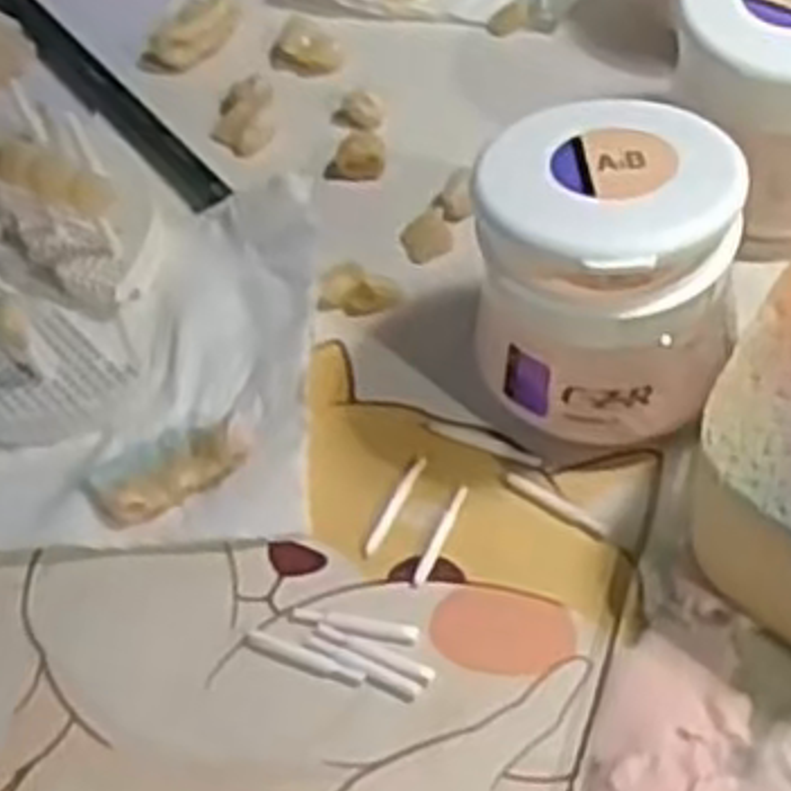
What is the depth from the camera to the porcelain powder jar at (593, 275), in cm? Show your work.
Edge pixels: (608, 99), (608, 450)
True span parallel to the image plane ≈ 7.0 cm
Apparent span = 450 − 99 = 351 px
Focal length ≈ 1400 px
Depth = focal length × true span ÷ apparent span = 1400 × 7.0 ÷ 351 = 27.9 cm
